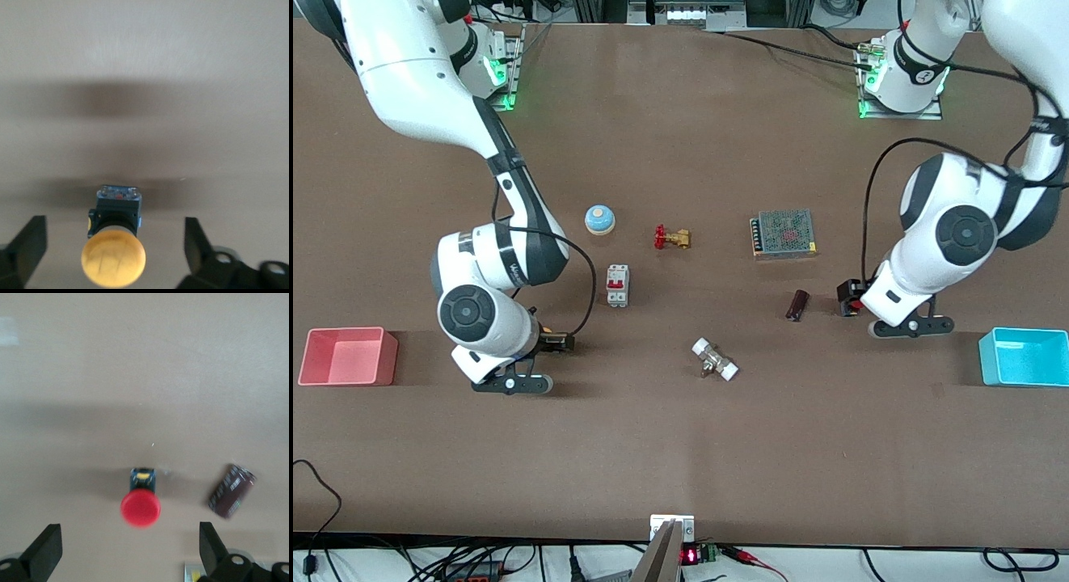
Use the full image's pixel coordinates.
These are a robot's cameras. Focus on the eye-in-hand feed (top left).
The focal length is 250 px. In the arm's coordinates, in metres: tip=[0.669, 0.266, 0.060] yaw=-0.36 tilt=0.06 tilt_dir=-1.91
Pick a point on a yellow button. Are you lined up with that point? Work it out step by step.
Yellow button: pixel (114, 256)
Going straight down, the gripper lands at: (117, 225)
Gap right in the image ≈ -0.001 m
Gap up in the image ≈ -0.009 m
Image right, in the arm's axes = (cos(yaw), sin(yaw)) = (cos(-0.36), sin(-0.36)) = (0.936, -0.352)
Image up, in the arm's axes = (-sin(yaw), cos(yaw)) = (0.352, 0.936)
Move = gap right × image right + gap up × image up = -0.001 × (0.936, -0.352) + (-0.009) × (0.352, 0.936) = (-0.004, -0.008) m
Target = tip + move = (0.669, 0.266) + (-0.004, -0.008) = (0.665, 0.258) m
Distance to move = √((-0.004)² + (-0.008)²) = 0.009 m
Lined up (within 0.02 m)? 0.009 < 0.02, so yes
